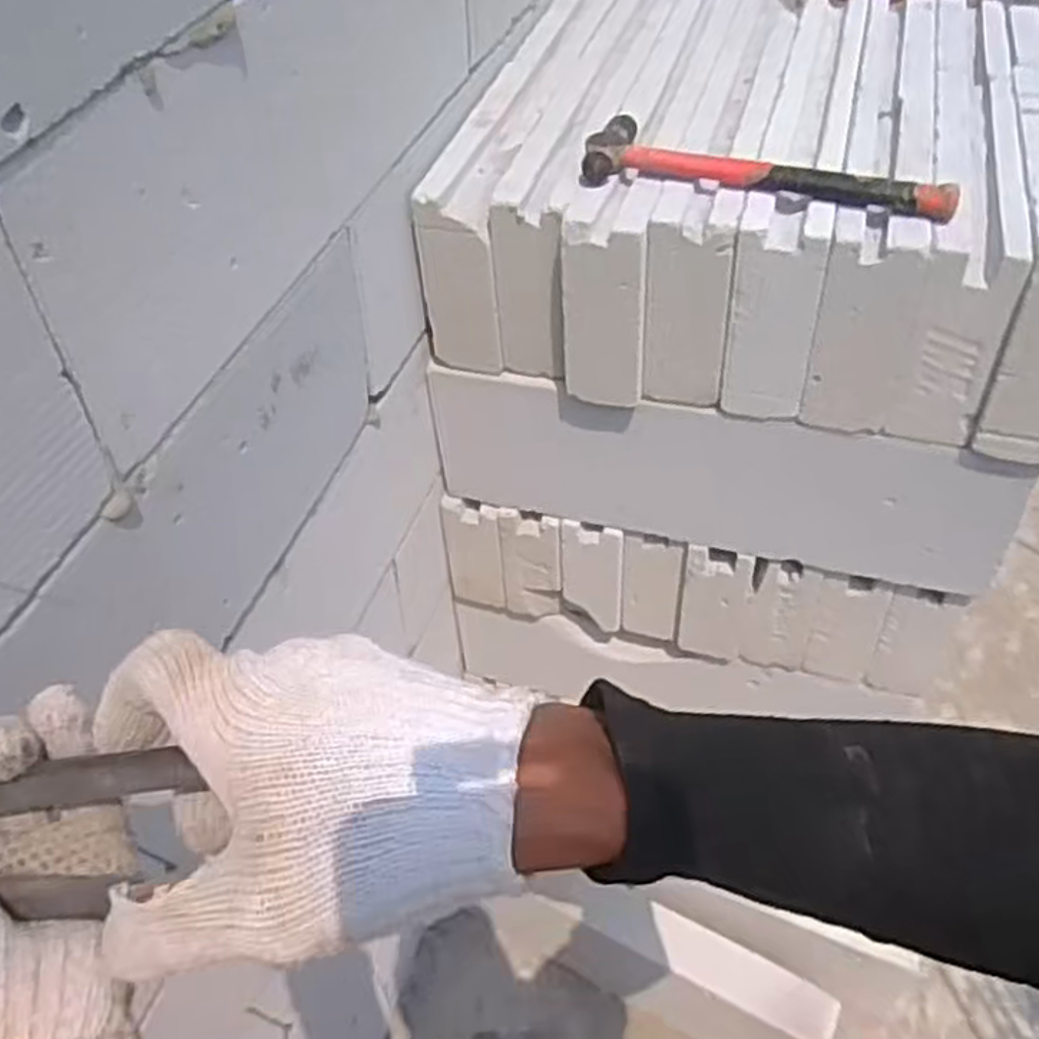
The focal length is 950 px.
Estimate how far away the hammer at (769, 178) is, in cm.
82.2
